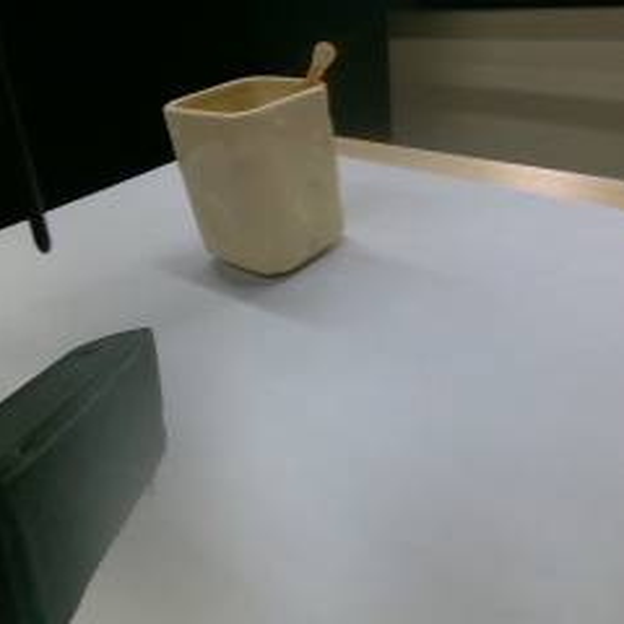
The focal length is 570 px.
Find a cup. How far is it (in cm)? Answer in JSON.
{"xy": [250, 128], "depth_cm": 31.8}
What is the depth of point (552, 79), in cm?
144.7
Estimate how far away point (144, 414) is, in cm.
8.3
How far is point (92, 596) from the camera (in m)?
0.202
